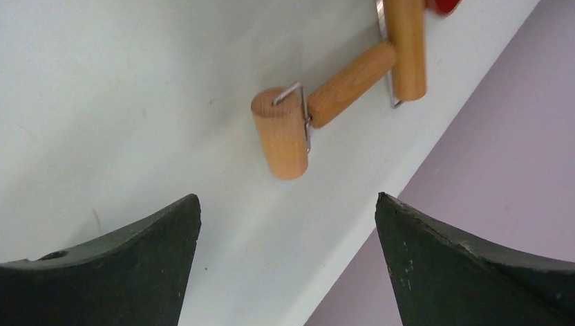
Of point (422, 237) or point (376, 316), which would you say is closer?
point (422, 237)

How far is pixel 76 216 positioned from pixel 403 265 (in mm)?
173

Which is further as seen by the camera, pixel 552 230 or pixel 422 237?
pixel 552 230

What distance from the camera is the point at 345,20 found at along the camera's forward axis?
0.747ft

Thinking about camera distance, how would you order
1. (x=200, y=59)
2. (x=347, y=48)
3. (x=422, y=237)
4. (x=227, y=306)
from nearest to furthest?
(x=422, y=237), (x=200, y=59), (x=347, y=48), (x=227, y=306)

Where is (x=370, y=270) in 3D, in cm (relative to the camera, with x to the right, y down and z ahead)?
(11.7, 15.1, 41.5)

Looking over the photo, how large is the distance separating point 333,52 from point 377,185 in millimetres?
172

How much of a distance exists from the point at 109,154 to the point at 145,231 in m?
0.095

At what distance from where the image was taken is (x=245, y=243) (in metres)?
0.252

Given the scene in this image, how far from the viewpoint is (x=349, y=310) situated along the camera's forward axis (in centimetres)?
40.3

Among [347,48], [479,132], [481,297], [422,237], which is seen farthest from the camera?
[479,132]

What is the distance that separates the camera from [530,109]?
16.08 inches

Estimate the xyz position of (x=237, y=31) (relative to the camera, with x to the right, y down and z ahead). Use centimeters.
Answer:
(-3.1, -8.1, 18.3)

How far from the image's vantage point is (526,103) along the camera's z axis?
0.416m

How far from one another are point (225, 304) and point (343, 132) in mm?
189

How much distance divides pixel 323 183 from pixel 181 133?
0.475 feet

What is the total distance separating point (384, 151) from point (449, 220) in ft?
0.511

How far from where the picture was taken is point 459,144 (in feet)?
1.436

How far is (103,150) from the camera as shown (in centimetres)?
16.3

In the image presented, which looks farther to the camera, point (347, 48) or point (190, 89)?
point (347, 48)

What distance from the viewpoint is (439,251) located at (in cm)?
8.5

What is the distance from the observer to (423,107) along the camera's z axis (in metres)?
0.341

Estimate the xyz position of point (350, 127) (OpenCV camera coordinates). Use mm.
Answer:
(58, -33, 276)
